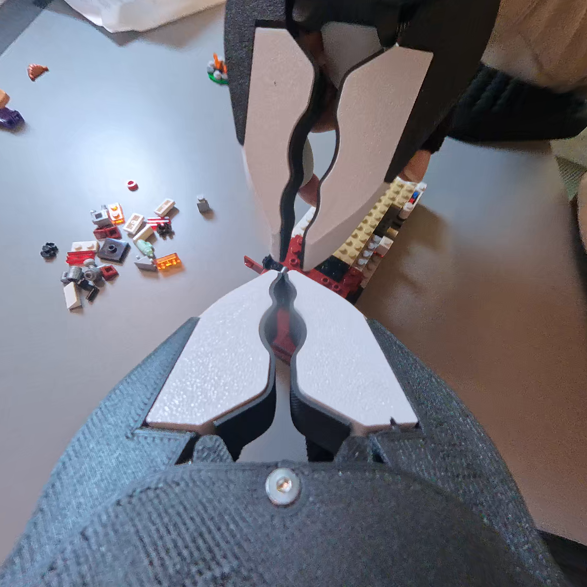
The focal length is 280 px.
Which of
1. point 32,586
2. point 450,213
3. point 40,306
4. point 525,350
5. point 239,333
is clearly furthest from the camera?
point 450,213

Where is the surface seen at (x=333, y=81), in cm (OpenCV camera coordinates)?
(1.8, -9.7, 13.0)

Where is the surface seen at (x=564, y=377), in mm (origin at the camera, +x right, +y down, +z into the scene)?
(183, 57, 198)

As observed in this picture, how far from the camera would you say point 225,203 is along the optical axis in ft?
0.751

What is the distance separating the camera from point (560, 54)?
23.4cm

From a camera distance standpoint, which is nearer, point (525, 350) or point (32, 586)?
point (32, 586)

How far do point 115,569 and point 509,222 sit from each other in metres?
0.316

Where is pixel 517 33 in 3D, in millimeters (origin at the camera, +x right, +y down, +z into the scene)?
(172, -202, 225)

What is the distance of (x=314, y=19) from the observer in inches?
4.09

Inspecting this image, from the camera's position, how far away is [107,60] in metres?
0.286

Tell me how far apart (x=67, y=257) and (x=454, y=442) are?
9.45 inches

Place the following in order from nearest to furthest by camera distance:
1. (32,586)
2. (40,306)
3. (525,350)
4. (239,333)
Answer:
(32,586) < (239,333) < (40,306) < (525,350)

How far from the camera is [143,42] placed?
0.998ft

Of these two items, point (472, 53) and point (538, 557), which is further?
point (472, 53)

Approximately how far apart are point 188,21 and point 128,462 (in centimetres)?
45.8

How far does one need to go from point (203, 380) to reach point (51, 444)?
14.7 centimetres

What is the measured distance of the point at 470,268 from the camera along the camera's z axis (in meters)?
0.227

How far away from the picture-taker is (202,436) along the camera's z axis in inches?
2.41

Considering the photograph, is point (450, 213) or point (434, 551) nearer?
point (434, 551)

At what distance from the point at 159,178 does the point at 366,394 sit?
24.0 centimetres

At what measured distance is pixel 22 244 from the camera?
0.196 m

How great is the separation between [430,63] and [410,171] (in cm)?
3.8

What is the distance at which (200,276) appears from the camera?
0.201 meters
